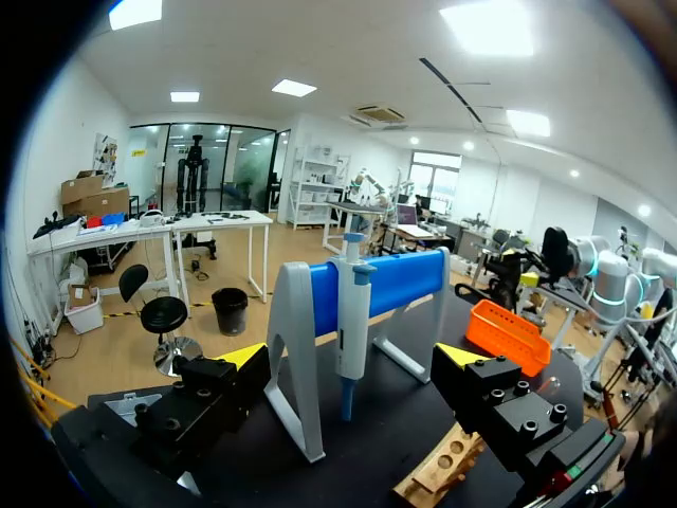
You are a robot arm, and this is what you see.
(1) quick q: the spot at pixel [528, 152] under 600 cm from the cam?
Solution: Yes
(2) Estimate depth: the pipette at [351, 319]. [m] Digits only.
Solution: 0.201
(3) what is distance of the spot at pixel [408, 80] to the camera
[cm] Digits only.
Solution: 203.2
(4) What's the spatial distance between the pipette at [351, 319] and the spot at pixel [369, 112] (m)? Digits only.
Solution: 4.481
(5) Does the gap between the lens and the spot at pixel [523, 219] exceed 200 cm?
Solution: Yes
